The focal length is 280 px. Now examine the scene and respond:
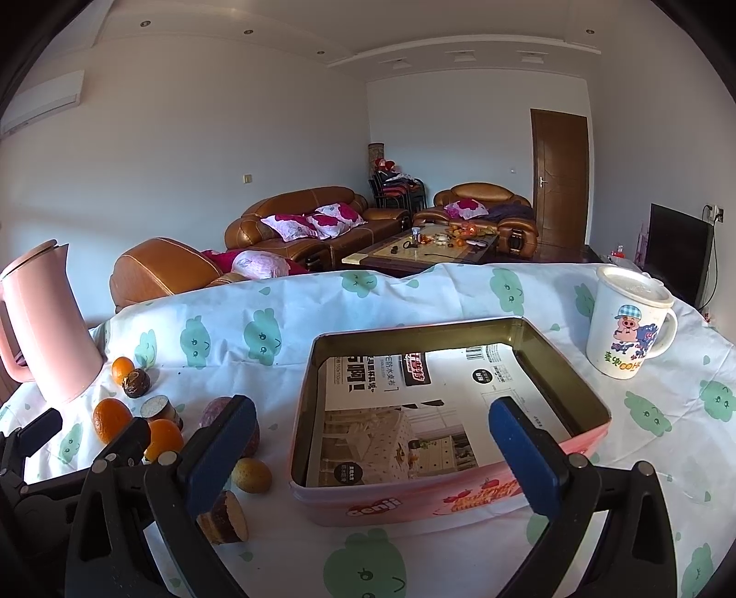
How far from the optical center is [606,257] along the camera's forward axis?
8.496 ft

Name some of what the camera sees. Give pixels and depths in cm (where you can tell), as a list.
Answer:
- pink tin box (450, 414): 20.9 cm
- white cartoon mug (629, 329)

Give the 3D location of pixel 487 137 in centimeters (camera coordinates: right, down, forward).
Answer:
(171.1, -263.5, 327.4)

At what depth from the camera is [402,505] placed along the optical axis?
0.403 feet

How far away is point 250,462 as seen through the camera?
156 mm

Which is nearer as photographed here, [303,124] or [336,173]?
[303,124]

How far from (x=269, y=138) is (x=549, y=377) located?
3.282 meters

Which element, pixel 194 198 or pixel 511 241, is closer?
pixel 194 198

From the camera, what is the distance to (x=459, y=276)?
317 millimetres

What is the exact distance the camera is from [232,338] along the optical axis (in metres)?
0.295

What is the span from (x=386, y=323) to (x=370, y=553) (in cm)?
21.7

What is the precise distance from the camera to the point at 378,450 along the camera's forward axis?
185mm

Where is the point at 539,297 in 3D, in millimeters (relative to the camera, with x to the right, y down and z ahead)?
(203, -24, 298)

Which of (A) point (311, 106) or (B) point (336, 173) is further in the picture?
(B) point (336, 173)

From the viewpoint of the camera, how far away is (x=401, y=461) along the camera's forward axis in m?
0.175

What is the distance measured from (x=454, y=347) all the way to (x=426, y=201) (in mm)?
4352

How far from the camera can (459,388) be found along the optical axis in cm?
23.4

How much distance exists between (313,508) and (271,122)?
340.7cm
